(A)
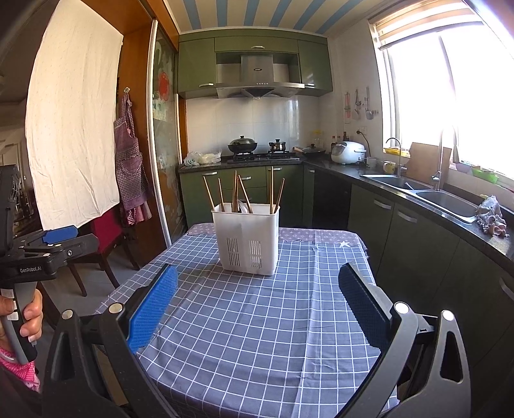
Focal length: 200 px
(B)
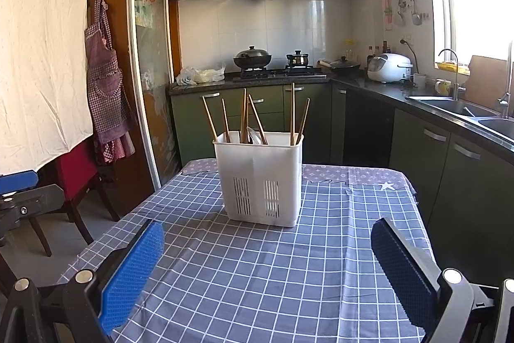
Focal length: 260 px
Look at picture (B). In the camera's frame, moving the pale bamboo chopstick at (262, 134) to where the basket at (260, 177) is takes 0.3 cm left, 7.0 cm down and 2.4 cm back.
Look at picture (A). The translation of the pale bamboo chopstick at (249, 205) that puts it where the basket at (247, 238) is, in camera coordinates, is 0.3 cm left, 7.2 cm down and 2.9 cm back.
